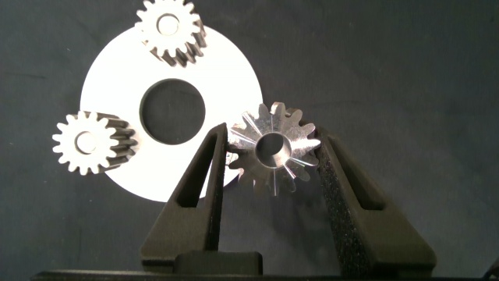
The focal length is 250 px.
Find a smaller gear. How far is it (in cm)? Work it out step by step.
Position in the image: (94, 140)
Endpoints: (90, 113), (97, 172)
Apparent span = sqrt((97 - 90)**2 + (172 - 113)**2) = 59 px
Actual span ~ 4.0 cm
Depth = focal length * actual span / apparent span = 250 * 4.0 / 59 = 16.9 cm
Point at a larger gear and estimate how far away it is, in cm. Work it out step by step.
Position in the image: (260, 151)
Endpoints: (274, 103), (274, 195)
Apparent span = 195 - 103 = 92 px
Actual span ~ 4.1 cm
Depth = focal length * actual span / apparent span = 250 * 4.1 / 92 = 11.1 cm
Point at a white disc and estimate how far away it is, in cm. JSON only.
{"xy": [125, 71], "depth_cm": 19.4}
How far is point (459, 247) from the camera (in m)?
0.212
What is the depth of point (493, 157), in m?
0.211
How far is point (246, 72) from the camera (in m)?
0.198
